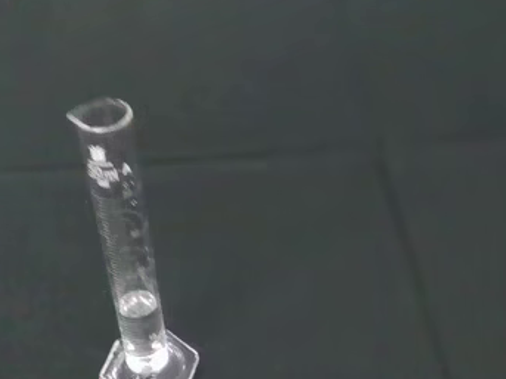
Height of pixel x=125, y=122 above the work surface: 7.7 inches
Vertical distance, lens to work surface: 17.5 inches
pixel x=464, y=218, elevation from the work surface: 0.0 inches
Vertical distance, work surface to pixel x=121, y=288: 3.3 inches
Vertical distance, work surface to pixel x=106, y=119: 7.5 inches
